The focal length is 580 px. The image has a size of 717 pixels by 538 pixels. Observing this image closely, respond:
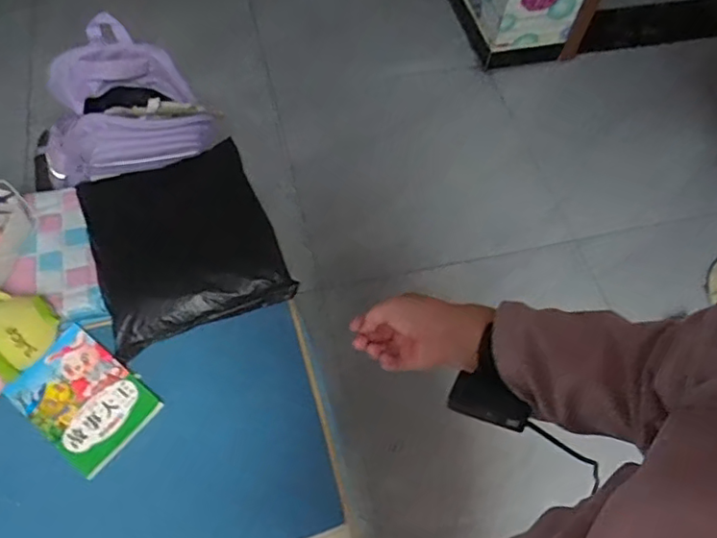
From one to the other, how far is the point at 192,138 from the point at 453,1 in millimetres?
1385

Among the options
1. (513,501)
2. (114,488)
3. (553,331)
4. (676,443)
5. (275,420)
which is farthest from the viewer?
(513,501)

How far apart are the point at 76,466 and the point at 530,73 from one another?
1.918 meters

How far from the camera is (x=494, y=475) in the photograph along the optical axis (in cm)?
142.5

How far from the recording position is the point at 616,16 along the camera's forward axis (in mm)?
2178

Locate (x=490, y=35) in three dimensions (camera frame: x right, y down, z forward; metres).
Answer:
(0.470, -0.831, 2.069)

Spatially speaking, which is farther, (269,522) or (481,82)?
(481,82)

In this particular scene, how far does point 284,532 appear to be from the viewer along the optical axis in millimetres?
1073

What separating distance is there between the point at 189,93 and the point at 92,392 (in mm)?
651

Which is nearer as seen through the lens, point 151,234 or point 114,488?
point 114,488

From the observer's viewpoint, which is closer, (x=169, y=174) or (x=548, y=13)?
(x=169, y=174)

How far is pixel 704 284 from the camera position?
5.520 feet

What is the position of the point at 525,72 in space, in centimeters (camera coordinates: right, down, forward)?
(61.7, -72.7, 215.1)

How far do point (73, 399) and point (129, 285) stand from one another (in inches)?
9.22

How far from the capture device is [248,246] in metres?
1.214

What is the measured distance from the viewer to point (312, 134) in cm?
208.2

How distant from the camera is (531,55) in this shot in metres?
2.102

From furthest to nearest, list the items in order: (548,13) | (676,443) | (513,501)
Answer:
(548,13) → (513,501) → (676,443)

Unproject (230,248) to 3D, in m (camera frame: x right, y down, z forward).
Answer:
(-0.266, -0.043, 1.209)

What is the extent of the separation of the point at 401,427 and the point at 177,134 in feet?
2.811

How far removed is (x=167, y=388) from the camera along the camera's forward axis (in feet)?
3.653

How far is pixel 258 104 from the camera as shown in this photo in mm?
2046

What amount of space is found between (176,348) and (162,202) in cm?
32.0
